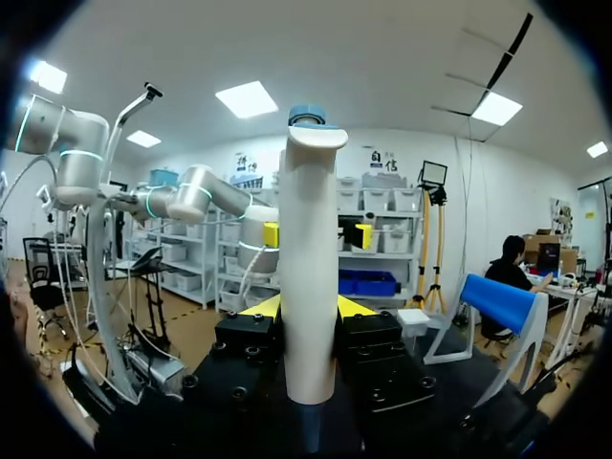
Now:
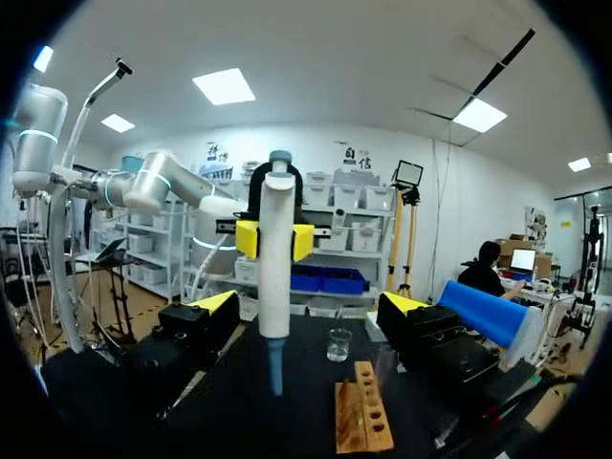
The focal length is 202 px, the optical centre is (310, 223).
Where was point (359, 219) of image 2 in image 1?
[389, 221]
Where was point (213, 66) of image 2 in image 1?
[234, 80]
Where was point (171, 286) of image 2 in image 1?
[206, 292]
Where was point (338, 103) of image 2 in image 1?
[360, 108]
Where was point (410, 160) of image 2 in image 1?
[434, 159]
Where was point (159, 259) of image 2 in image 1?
[193, 267]
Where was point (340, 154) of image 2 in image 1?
[367, 158]
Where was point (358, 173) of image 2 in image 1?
[385, 176]
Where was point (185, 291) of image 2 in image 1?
[219, 296]
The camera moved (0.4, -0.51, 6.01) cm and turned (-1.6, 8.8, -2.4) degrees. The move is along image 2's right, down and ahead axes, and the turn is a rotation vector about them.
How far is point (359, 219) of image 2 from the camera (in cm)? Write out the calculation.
In image 1: (389, 221)
Lens distortion: small
With the camera's turn undone = (389, 221) rotated by (1.6, -8.8, 2.4) degrees = (355, 218)
Parallax in x = 355 - 359 = -4 px, too small to triangulate
Depth by eye ≈ 226.4 cm
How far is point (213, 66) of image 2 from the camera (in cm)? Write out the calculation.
In image 1: (234, 80)
Lens distortion: too large to triangulate
Depth by eye ≈ 140.4 cm
